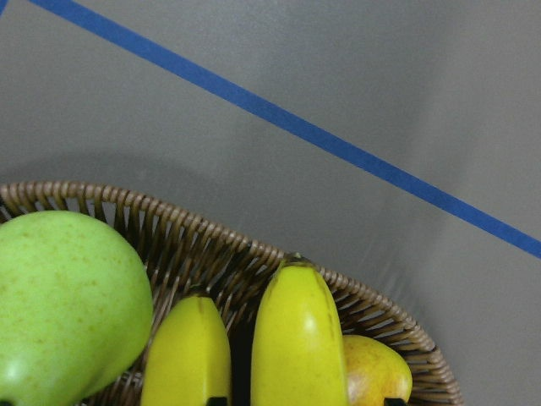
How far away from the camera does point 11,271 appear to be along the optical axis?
4.95 inches

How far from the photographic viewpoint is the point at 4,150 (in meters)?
0.192

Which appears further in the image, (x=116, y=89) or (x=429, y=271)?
(x=429, y=271)

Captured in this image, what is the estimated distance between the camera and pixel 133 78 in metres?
0.202

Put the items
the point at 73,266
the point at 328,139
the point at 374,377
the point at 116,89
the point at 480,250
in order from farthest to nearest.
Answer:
the point at 480,250
the point at 328,139
the point at 116,89
the point at 374,377
the point at 73,266

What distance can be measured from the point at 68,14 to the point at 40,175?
0.269 feet

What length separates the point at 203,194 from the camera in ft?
0.693

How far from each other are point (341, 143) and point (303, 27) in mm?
68

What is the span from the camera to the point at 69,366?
0.122 metres

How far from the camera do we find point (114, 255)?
14.7 cm

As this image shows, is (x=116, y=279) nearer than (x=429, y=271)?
Yes

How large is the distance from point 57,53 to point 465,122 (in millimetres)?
232

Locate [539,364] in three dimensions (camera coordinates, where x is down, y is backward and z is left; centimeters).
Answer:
(10.8, -25.6, -17.8)

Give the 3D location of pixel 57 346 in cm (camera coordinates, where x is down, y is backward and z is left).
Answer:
(4.5, -12.0, 6.6)

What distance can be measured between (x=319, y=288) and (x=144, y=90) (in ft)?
0.446

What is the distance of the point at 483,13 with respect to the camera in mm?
238

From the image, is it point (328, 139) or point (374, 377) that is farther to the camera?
point (328, 139)

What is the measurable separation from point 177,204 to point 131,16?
0.100 metres

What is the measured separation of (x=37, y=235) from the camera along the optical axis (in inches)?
5.34

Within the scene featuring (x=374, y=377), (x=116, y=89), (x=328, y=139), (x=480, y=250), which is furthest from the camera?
(x=480, y=250)

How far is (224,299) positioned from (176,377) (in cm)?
5.6

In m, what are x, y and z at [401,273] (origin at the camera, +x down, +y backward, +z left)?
(0.043, -0.235, -0.079)

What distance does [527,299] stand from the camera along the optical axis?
25.2 centimetres
